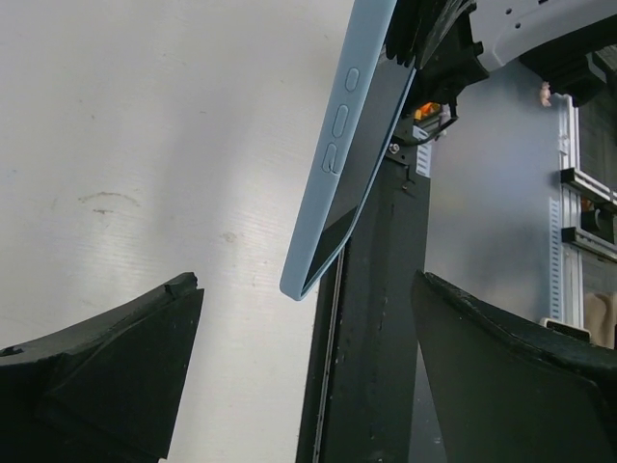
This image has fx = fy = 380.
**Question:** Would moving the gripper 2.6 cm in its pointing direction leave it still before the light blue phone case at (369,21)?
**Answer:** yes

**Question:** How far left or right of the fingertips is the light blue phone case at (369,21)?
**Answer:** Best guess: 0.018 m to the right.

